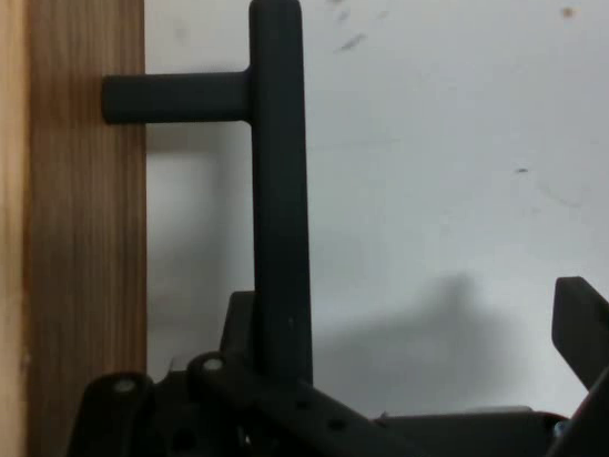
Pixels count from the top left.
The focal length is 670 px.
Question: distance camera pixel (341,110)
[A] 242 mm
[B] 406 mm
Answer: A

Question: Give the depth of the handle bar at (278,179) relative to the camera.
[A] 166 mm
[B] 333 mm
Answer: A

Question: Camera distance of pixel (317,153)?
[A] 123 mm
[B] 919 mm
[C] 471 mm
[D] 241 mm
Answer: D

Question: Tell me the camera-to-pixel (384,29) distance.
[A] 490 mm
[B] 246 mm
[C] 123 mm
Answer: B

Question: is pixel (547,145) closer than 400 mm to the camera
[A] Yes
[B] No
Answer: A

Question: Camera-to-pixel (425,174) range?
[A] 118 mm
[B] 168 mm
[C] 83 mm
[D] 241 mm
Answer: D

